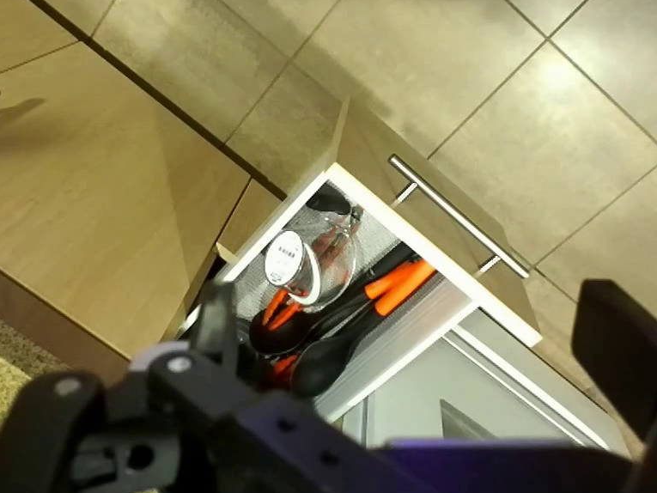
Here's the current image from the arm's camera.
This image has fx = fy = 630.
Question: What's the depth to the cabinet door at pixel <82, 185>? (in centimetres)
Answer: ~90.6cm

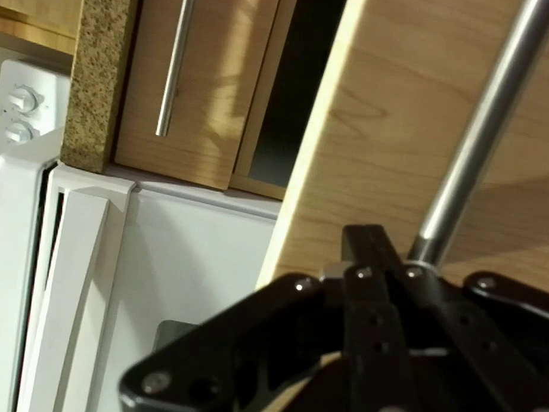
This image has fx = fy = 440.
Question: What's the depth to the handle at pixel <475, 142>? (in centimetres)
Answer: ~14.1cm

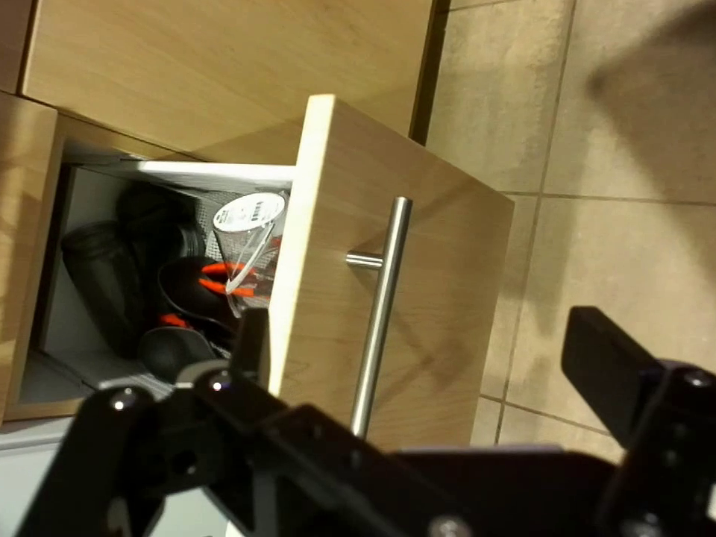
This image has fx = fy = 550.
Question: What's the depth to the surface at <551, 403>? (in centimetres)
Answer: ~97.6cm

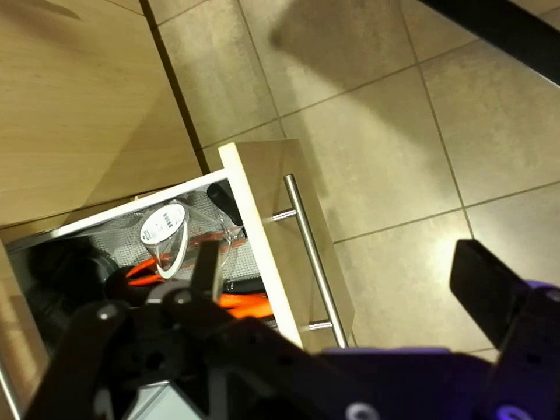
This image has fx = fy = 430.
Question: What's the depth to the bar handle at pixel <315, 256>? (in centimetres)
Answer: ~45.9cm

